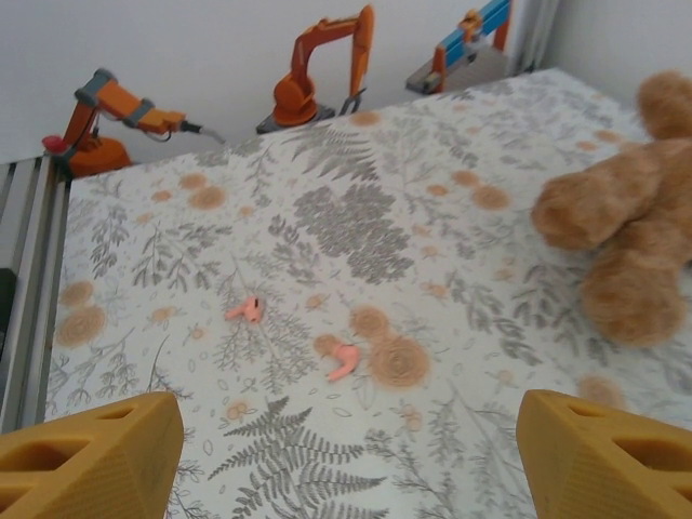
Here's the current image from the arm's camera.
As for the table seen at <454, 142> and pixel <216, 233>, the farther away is the table seen at <454, 142>.
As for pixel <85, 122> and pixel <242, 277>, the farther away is pixel <85, 122>.
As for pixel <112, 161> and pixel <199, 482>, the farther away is pixel <112, 161>.
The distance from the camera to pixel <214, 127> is 606 mm.
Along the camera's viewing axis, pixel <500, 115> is 568 mm out.
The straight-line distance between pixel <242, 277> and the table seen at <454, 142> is 312 mm.
